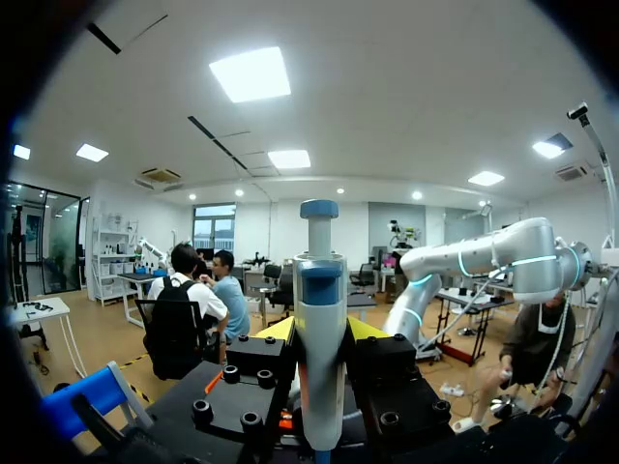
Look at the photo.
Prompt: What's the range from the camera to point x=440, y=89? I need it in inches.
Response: It's roughly 48.3 in from the lens.

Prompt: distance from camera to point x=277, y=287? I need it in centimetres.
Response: About 249.4 cm from the camera.

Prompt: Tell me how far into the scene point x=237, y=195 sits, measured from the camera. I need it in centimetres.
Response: It's 476.5 cm away.

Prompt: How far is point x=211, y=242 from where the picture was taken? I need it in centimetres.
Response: Looks like 528.6 cm.

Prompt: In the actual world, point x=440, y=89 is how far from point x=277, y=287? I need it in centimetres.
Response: About 284.4 cm.

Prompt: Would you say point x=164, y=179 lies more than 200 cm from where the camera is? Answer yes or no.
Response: Yes

